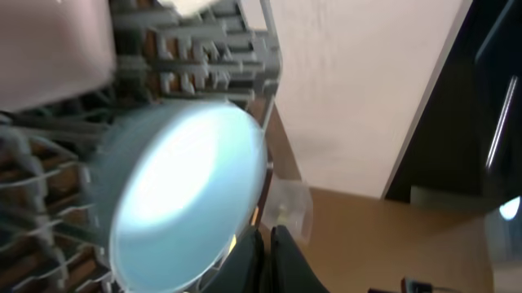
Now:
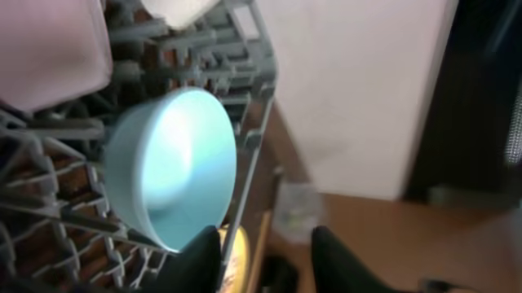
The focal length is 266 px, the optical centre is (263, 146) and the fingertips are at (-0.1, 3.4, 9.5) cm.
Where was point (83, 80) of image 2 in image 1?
[85, 78]
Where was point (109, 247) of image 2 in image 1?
[99, 252]
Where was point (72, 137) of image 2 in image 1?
[64, 137]
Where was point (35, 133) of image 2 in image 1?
[21, 131]
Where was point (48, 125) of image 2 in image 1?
[36, 124]
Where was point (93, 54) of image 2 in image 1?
[96, 51]
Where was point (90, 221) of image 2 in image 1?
[78, 231]
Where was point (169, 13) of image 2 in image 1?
[179, 2]
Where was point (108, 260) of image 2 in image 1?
[96, 266]
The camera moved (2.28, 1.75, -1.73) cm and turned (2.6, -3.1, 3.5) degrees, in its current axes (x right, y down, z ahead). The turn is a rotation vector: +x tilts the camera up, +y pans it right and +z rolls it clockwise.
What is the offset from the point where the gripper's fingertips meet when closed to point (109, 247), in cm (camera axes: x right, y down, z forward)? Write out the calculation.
In image 1: (99, 252)
Lens distortion: small
Corrected for the turn = (99, 252) rotated by (-2.6, 3.1, -3.5) degrees = (122, 272)
Disparity in y = 272 - 247 = 25 px
Pixels from centre = 272 - 146 = 126 px
Depth = (focal length * move down - pixels from centre * move ahead) / disparity = (266 * 1.75 - 126 * (-1.73)) / 25 = (465.5 - (-217.98)) / 25 = 683.48 / 25 = 27.3 cm
Right of the camera: about -15.9 cm
Down from the camera: about 10.5 cm
From the fingertips = (right, down, depth) - fingertips = (-15.9, 10.5, 27.3) - (-0.1, 3.4, 9.5) = (-15.8, 7.1, 17.8) cm
Would closing now pinch that exact spot? no
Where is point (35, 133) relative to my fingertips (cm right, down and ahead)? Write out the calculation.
In image 1: (21, 131)
Lens distortion: small
Corrected for the turn = (21, 131) rotated by (-2.6, 3.1, -3.5) degrees = (46, 157)
Disparity in y = 157 - 133 = 24 px
Pixels from centre = 157 - 146 = 11 px
Depth = (focal length * move down - pixels from centre * move ahead) / disparity = (266 * 1.75 - 11 * (-1.73)) / 24 = (465.5 - (-19.03)) / 24 = 484.53 / 24 = 20.2 cm
Right of the camera: about -17.6 cm
Down from the camera: about -1.0 cm
From the fingertips = (right, down, depth) - fingertips = (-17.6, -1.0, 20.2) - (-0.1, 3.4, 9.5) = (-17.5, -4.4, 10.7) cm
Would closing now pinch that exact spot? no
